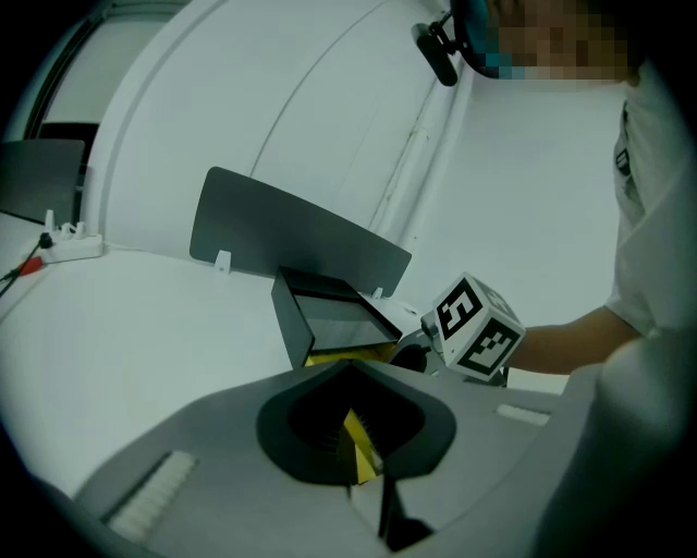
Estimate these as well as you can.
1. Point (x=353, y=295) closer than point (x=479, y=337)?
No.
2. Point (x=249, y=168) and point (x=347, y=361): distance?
It's about 57.1 cm.
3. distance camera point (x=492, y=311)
It's roughly 10.6 cm from the lens.
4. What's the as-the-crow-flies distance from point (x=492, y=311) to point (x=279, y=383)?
Roughly 15.4 cm in a straight line.
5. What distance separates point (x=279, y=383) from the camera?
6.2 cm, roughly.
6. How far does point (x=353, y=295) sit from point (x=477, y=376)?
About 31.5 cm, straight-line.
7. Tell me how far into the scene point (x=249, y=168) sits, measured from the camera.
Roughly 39.8 cm.
